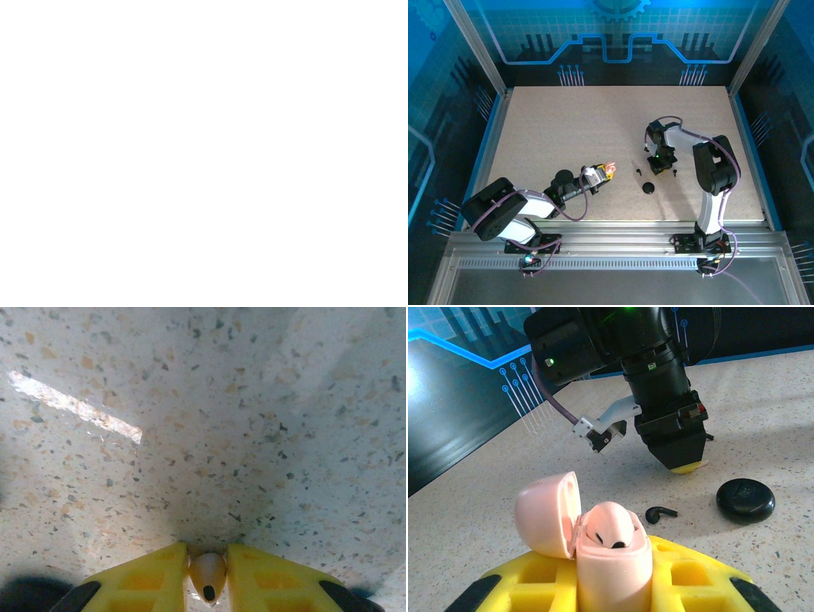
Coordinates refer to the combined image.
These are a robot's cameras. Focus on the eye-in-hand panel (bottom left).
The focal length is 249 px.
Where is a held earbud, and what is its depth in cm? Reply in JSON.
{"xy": [207, 572], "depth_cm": 8.7}
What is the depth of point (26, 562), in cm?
10.2
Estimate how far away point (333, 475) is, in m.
0.072
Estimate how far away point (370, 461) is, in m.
0.069
